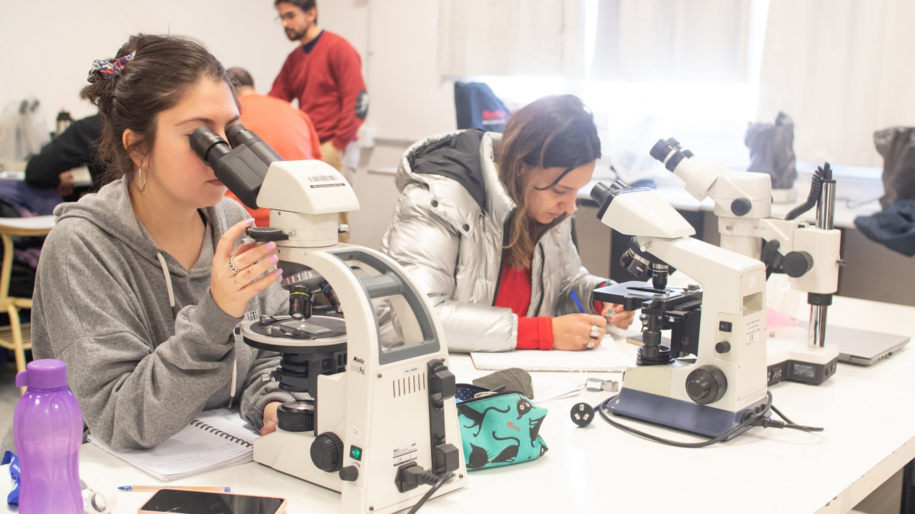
Q1. How far is the spiral notebook @ column 195, row 447 from me, looking through this camera, in feet? A rough figure will do.
A1. 5

Q2. How much distance lies between the laptop @ column 862, row 344 and the teal pencil case with cat print @ column 499, row 427, point to point, in feet? A rough figure will do.
A2. 3

Q3. the depth at the white compound microscope @ column 694, row 318, in feet? A rough figure will do.
A3. 6

Q4. Which would the camera see as farther away: the laptop @ column 862, row 344 or the pen on table @ column 174, row 488?
A4. laptop

Q5. Pick the farther one: the purple water bottle @ column 47, row 439 or the teal pencil case with cat print @ column 499, row 427.
A5. teal pencil case with cat print

Q6. Can you tell how far the spot at pixel column 82, row 323 is from the camera, in feet? A rough figure will do.
A6. 5

Q7. Depth estimate for the spot at pixel column 477, row 352, please. I need it in feet. A rough figure will do.
A7. 7

